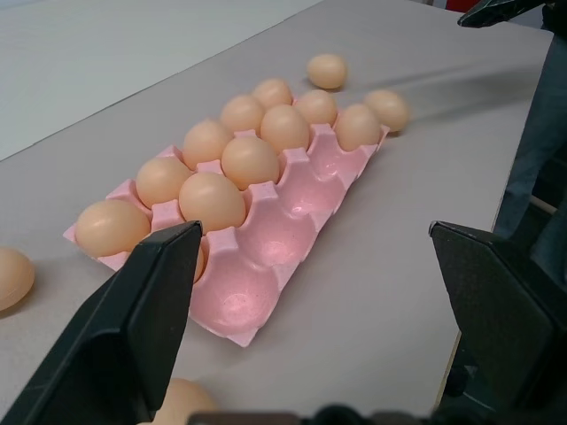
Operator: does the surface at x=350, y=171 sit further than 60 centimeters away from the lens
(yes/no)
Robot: no
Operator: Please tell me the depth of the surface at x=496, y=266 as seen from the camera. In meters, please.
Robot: 0.073 meters or so.
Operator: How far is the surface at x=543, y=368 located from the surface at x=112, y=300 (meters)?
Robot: That's roughly 0.079 meters.
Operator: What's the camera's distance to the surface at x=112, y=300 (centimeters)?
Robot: Around 6.4 centimeters.
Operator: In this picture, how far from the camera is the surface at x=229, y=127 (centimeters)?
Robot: The depth is 28.0 centimeters.
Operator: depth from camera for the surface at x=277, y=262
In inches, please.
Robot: Somewhere near 8.9 inches.
